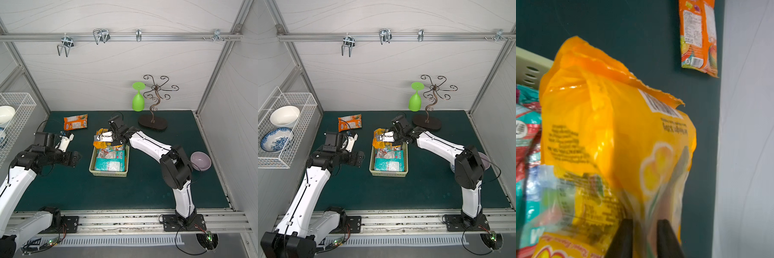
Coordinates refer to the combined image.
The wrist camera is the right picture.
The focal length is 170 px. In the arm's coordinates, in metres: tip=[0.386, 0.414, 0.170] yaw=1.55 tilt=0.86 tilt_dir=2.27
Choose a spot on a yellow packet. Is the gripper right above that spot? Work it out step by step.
Yellow packet: at (609, 123)
Going straight down, the gripper lands at: (564, 183)
Gap right in the image ≈ -0.026 m (measured parallel to the ground, though from here the point appears right of the landing spot)
Gap up in the image ≈ 0.054 m
Image right, in the arm's axes = (cos(yaw), sin(yaw)) = (cos(1.55), sin(1.55)) = (0.021, 1.000)
Image up, in the arm's axes = (-sin(yaw), cos(yaw)) = (-1.000, 0.021)
Move = gap right × image right + gap up × image up = -0.026 × (0.021, 1.000) + 0.054 × (-1.000, 0.021) = (-0.055, -0.025) m
Target = tip + move = (0.386, 0.414) + (-0.055, -0.025) = (0.331, 0.389) m
Length of the move = √((-0.055)² + (-0.025)²) = 0.060 m
Lined up (within 0.02 m)? 0.060 ≥ 0.02, so no
